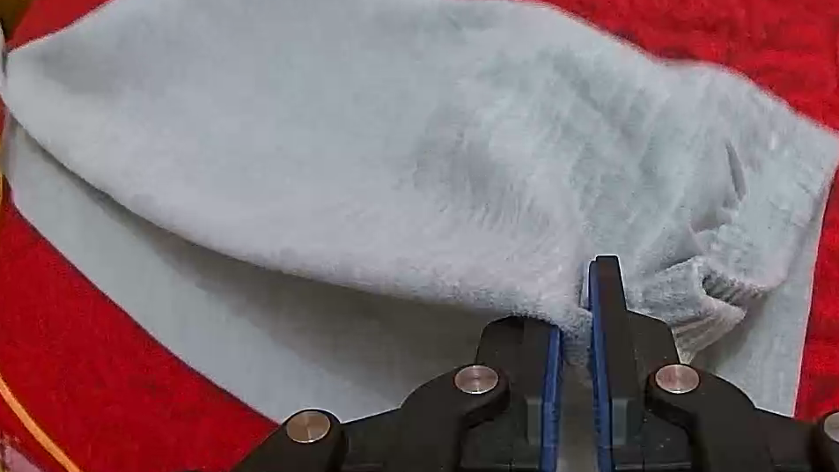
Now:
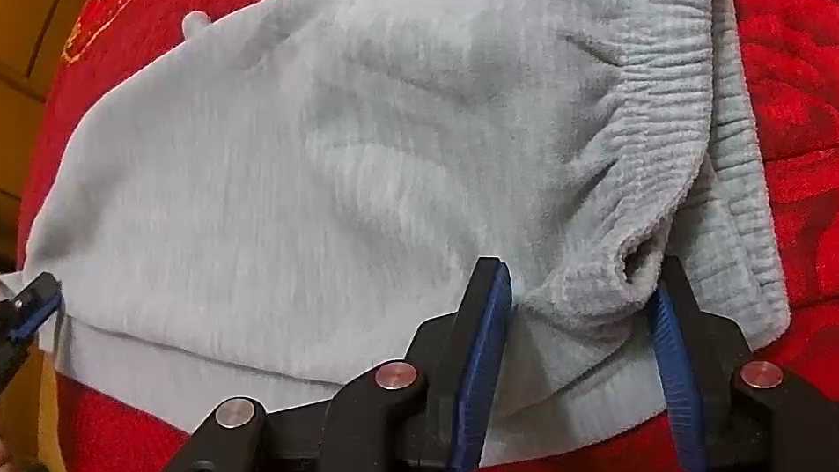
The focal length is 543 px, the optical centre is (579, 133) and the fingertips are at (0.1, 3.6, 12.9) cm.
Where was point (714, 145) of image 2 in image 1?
[776, 309]
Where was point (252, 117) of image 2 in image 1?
[385, 87]
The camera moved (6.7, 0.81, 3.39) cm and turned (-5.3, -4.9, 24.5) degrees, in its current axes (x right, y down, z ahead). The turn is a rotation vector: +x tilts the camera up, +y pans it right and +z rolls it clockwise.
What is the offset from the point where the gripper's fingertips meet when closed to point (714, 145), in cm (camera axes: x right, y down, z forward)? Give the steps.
In image 1: (776, 309)
Lens distortion: too large to triangulate
Depth ≈ 13.7 cm
Right of the camera = (x − centre x) × depth ÷ focal length = (714 − 579) × 13.7 ÷ 543 = 3.4 cm
Down from the camera = (y − centre y) × depth ÷ focal length = (145 − 133) × 13.7 ÷ 543 = 0.3 cm
From the fingertips = (right, down, depth) − fingertips = (3.4, 0.3, 13.7) − (0.1, 3.6, 12.9) = (3.3, -3.3, 0.8) cm
Is that point where the fingertips would close? no
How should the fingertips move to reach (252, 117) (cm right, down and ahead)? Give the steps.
In image 1: (385, 87)
Lens distortion: too large to triangulate
Depth ≈ 19.0 cm
Right of the camera ≈ -13.2 cm
Down from the camera ≈ -0.7 cm
From the fingertips = (right, down, depth) − fingertips = (-13.2, -0.7, 19.0) − (0.1, 3.6, 12.9) = (-13.3, -4.3, 6.1) cm
Is that point where the fingertips would close? no
